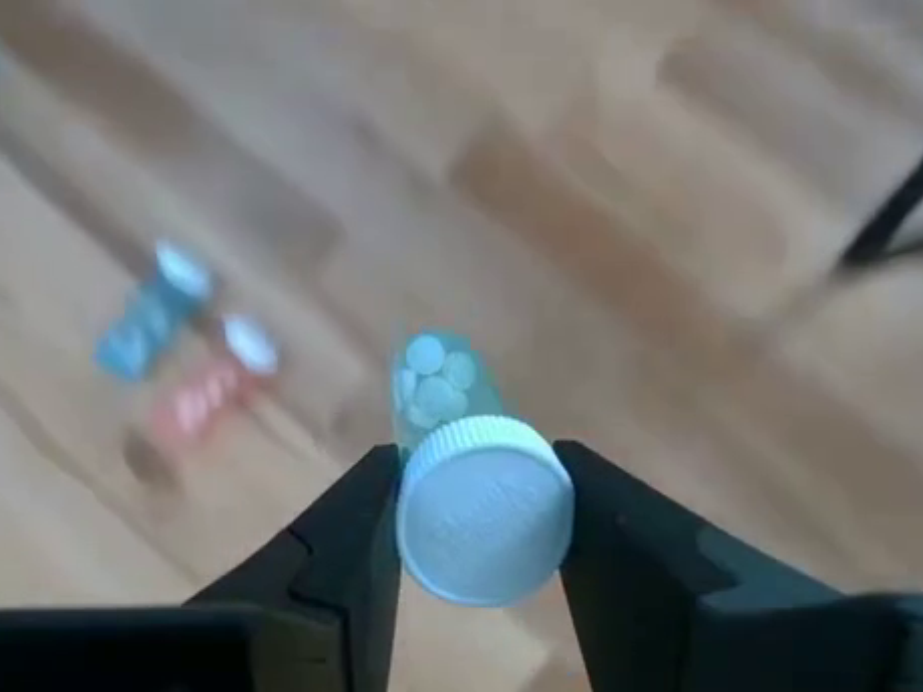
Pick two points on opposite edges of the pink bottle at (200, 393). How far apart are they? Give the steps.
Physical span: about 7.8 cm
Endpoints: (155, 440), (264, 330)
Apparent span = sqrt((264 - 155)^2 + (440 - 330)^2) = 155 px
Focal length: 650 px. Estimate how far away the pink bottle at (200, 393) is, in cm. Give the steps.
Distance = focal length * physical span / apparent span = 650 * 7.8 / 155 = 32.7 cm
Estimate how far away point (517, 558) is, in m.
0.090
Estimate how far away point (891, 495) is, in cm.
27.2
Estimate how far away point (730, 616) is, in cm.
5.5
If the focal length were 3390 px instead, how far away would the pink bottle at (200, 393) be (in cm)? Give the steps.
Distance = focal length * physical span / apparent span = 3390 * 7.8 / 155 = 170.6 cm
